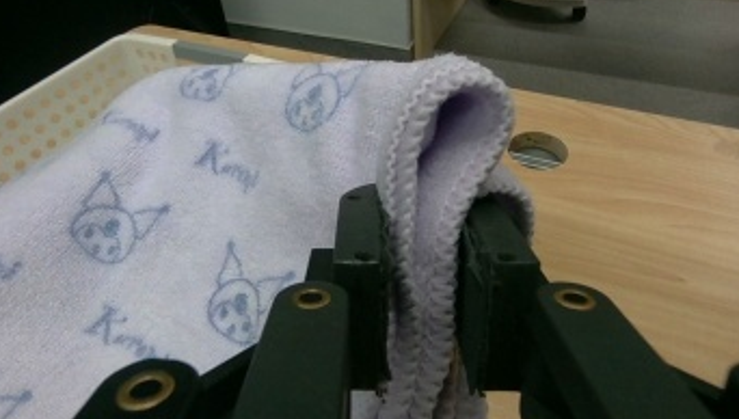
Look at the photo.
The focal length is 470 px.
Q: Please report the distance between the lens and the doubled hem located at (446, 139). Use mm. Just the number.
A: 90
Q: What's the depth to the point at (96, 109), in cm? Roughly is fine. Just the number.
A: 42
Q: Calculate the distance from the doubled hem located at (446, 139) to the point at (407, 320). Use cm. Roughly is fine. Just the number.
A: 3
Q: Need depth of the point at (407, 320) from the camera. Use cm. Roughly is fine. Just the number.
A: 9
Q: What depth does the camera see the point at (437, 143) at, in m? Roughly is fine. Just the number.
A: 0.09
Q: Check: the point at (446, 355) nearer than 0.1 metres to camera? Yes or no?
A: Yes
